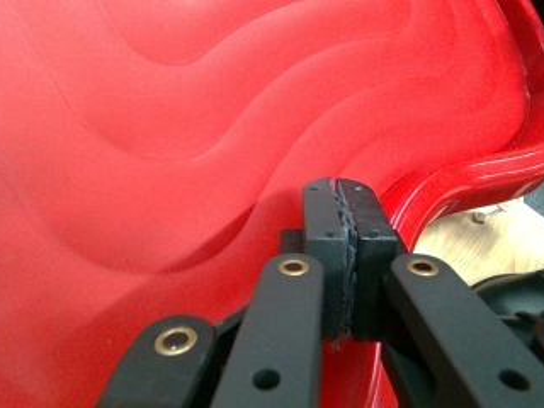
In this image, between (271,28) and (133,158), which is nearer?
(133,158)

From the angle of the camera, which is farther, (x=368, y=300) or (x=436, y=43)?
(x=436, y=43)

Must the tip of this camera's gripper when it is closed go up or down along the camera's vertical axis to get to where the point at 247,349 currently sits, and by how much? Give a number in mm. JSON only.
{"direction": "down", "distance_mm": 19}

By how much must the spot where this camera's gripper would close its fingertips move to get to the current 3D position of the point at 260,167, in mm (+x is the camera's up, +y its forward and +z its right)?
(13, 0, -21)

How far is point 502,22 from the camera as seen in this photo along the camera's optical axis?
0.17m

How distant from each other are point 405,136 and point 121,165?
9.8cm

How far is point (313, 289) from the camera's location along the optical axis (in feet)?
0.22

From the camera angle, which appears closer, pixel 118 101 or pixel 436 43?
pixel 118 101

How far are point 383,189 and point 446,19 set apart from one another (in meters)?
0.09

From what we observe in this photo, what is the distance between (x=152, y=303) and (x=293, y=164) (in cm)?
5.6

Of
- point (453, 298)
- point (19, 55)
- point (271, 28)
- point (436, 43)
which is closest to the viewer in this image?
point (453, 298)

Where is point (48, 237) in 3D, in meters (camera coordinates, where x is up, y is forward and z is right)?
(-0.007, 0.086, -0.050)

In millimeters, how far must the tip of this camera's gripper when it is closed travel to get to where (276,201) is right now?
17

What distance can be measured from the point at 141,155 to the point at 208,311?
1.75 inches

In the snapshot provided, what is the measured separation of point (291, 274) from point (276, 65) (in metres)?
0.07

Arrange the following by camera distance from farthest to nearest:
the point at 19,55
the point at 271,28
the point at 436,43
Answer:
the point at 436,43, the point at 271,28, the point at 19,55

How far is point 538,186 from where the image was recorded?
144 mm

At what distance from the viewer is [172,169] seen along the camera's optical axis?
0.327ft

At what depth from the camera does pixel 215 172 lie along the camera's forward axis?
0.344 feet

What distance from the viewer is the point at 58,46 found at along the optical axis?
89 mm

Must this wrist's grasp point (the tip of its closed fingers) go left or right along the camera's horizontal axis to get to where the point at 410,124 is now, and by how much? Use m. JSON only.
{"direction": "right", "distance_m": 0.035}

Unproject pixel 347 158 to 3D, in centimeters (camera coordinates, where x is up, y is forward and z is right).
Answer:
(1.5, 12.4, 2.6)

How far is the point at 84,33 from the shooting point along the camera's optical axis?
0.302 ft

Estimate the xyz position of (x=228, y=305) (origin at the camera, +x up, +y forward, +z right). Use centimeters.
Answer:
(-2.7, 10.0, -1.1)

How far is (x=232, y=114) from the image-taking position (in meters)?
0.11

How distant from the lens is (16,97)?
0.09m

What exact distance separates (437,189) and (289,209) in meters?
0.05
